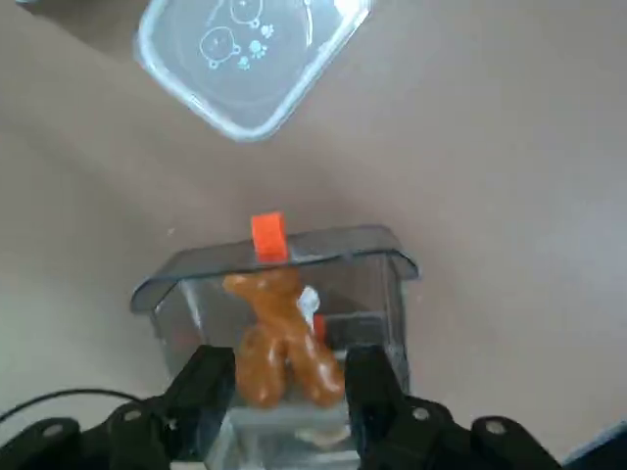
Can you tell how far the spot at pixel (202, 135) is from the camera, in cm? Around 28.4 cm.
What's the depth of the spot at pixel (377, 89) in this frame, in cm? 26.9 cm or so.
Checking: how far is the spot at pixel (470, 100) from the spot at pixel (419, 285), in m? Looks like 0.152 m.
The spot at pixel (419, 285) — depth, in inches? 12.9 in from the camera.
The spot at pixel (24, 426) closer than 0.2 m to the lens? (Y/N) N.
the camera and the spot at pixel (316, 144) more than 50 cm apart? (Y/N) N.
